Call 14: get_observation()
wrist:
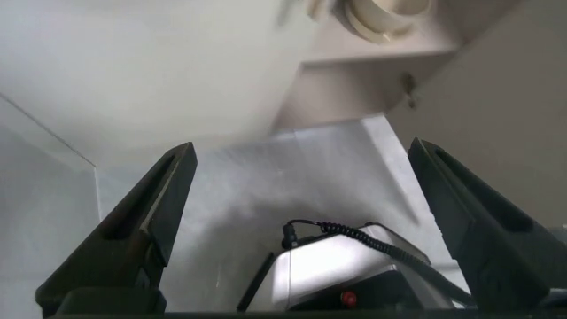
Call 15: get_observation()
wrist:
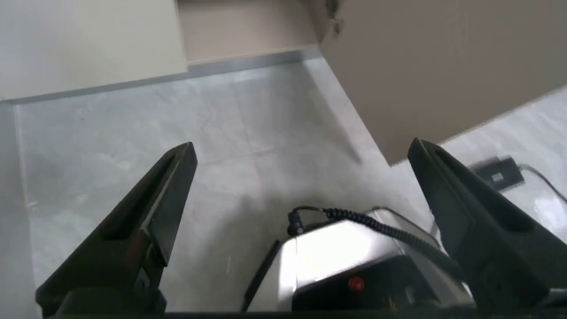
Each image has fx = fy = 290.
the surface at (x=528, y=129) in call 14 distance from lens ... 57.5 cm
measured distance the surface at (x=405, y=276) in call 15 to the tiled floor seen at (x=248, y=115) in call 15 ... 57.2 cm
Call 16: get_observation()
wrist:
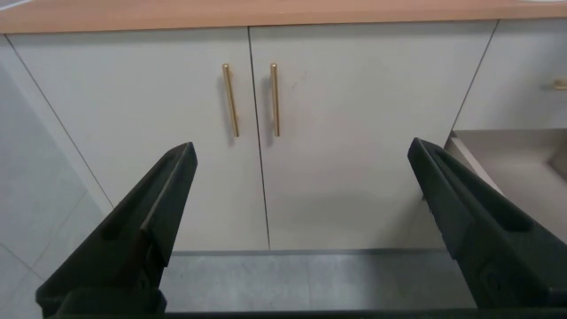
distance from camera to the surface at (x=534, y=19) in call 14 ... 51.0 cm
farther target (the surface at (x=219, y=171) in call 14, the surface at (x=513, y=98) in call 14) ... the surface at (x=219, y=171) in call 14
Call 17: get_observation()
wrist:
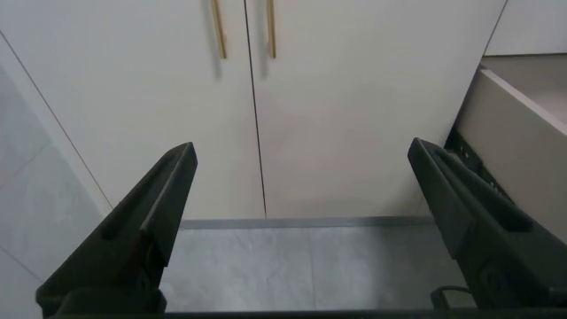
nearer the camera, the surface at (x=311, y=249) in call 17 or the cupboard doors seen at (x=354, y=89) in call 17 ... the cupboard doors seen at (x=354, y=89) in call 17
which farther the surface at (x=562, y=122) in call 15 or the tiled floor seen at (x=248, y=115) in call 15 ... the surface at (x=562, y=122) in call 15
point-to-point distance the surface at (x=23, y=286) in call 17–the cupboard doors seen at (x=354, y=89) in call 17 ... 74.5 cm
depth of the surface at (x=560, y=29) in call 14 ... 48.3 cm
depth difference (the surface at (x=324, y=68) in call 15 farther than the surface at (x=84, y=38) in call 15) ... 42.3 cm
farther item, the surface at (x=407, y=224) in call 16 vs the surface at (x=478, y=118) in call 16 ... the surface at (x=407, y=224) in call 16
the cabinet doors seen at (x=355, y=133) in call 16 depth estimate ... 58.6 cm
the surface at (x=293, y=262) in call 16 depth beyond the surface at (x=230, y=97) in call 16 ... 42.5 cm
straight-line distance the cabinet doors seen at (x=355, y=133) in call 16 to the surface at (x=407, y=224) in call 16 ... 36.8 cm
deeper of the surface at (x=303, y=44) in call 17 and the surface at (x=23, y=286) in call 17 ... the surface at (x=23, y=286) in call 17
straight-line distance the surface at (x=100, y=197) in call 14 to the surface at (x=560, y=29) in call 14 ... 95.8 cm
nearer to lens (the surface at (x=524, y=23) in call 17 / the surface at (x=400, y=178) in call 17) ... the surface at (x=524, y=23) in call 17
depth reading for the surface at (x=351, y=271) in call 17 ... 76.3 cm
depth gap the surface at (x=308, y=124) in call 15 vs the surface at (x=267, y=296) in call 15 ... 37.3 cm
